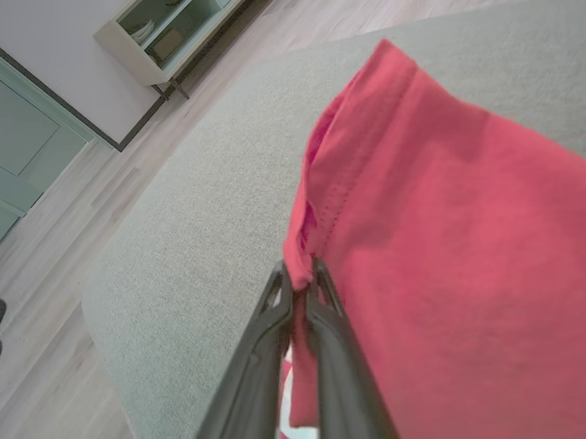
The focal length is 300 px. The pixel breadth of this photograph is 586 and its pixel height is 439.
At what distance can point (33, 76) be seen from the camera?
151.7cm

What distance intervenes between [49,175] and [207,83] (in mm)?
1748

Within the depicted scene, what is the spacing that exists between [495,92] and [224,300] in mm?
227

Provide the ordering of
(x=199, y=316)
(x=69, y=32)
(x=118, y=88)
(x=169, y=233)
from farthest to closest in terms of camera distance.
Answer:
(x=118, y=88)
(x=69, y=32)
(x=169, y=233)
(x=199, y=316)

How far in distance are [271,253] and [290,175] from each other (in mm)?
72

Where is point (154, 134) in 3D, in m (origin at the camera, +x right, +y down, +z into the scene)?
(-0.810, -0.497, 1.805)

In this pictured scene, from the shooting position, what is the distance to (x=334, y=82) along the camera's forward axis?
30.2 centimetres

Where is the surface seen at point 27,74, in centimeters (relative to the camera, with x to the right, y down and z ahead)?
(-132.0, -72.2, 150.3)

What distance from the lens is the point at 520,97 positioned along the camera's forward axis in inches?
6.87

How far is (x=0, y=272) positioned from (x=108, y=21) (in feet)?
6.466

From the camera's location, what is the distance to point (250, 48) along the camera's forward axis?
171.6 cm

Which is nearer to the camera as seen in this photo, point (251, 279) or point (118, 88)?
point (251, 279)

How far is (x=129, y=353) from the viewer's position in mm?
271

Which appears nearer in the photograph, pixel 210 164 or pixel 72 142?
pixel 210 164

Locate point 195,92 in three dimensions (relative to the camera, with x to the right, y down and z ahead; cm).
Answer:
(-56.1, -72.7, 179.1)

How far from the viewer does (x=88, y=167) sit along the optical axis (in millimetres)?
2178

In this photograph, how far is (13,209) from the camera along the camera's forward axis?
2.449 meters

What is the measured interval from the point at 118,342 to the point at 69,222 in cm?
191.9

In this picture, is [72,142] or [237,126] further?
[72,142]

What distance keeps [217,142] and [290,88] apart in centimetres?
11.1

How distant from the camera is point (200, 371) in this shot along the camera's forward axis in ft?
0.667

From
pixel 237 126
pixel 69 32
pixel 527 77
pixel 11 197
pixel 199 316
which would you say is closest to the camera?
pixel 527 77

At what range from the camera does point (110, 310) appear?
33.1 cm
